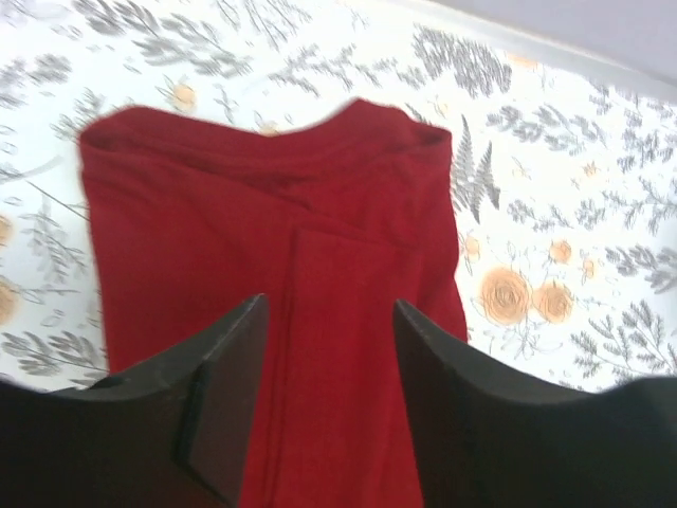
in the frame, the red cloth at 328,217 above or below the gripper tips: above
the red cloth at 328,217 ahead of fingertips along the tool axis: 4.0 inches
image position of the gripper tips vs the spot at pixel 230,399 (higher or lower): higher
